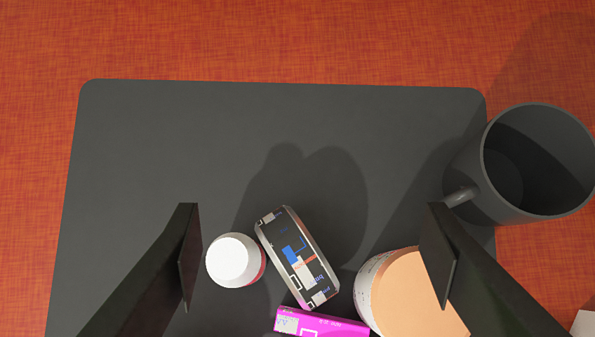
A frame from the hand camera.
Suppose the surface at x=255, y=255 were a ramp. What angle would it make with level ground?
66 degrees
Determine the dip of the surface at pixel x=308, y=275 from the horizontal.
24 degrees
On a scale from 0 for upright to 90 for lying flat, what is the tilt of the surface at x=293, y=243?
79 degrees
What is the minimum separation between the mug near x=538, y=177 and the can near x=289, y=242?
9.6 centimetres
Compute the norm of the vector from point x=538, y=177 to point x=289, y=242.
23.5 centimetres
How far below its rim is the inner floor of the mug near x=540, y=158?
10.3 centimetres
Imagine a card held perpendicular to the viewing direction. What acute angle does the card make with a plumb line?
77 degrees
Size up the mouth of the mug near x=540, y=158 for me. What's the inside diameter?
8.3 centimetres
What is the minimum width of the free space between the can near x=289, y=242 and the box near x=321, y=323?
0.3 centimetres
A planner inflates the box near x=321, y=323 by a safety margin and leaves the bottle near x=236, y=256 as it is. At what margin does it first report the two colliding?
3.0 centimetres
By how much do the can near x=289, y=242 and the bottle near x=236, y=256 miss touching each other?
0.4 centimetres
